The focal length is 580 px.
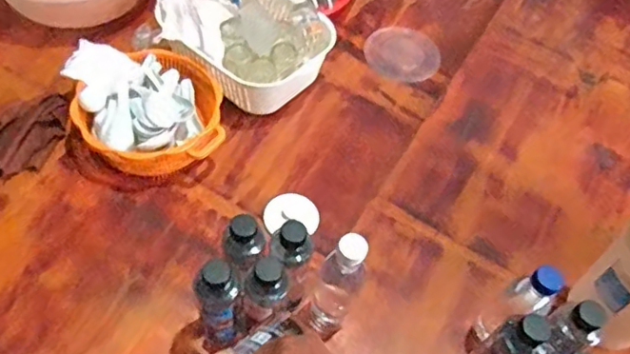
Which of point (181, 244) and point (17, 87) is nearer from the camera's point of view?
point (181, 244)

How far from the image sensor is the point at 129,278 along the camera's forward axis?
0.805 metres

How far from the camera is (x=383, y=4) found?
1.199 meters

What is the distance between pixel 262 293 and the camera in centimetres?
63.2

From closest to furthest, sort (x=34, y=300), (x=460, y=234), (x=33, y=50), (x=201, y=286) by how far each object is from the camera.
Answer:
(x=201, y=286) → (x=34, y=300) → (x=460, y=234) → (x=33, y=50)

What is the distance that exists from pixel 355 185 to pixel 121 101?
0.386 m

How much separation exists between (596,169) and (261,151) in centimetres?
56.3

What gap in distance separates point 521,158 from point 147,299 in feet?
2.101

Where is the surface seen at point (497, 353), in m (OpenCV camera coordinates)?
(0.214, 0.207, 0.674)

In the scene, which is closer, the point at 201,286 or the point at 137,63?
the point at 201,286

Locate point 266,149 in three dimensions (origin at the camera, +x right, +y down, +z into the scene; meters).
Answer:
(-0.079, -0.044, 0.942)

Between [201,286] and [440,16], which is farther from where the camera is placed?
[440,16]

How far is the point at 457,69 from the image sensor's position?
1.099m

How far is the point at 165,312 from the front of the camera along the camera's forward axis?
0.775 meters

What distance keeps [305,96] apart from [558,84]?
0.481 meters

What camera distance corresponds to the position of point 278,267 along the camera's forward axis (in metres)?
0.633

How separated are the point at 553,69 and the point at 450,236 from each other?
0.469 m

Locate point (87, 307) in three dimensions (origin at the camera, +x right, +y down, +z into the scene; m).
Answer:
(-0.310, 0.178, 0.776)

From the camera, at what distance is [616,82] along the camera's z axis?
1117mm

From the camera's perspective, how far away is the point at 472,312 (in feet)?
2.591

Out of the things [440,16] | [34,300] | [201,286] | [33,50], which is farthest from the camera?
[440,16]

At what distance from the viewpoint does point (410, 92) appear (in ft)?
3.470

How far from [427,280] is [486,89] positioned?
428 mm
